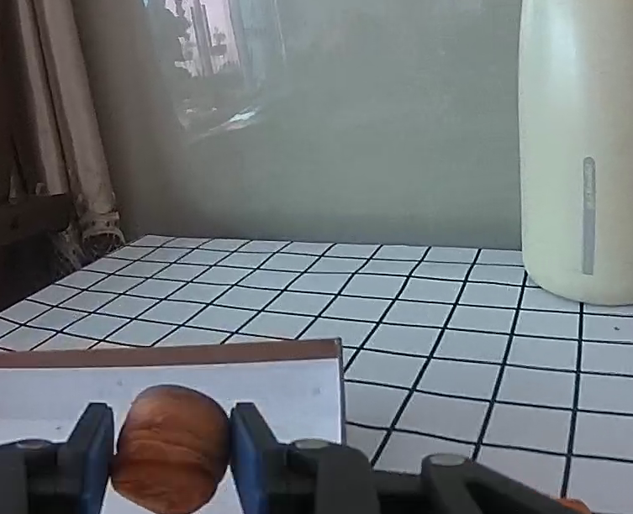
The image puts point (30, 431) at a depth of 0.328 metres.
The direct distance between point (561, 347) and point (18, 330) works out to 0.419 metres.
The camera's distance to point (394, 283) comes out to 0.507 metres.
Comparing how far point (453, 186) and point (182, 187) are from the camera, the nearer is point (453, 186).
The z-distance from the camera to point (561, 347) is 0.379 metres.
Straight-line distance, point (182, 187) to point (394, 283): 0.315 metres.
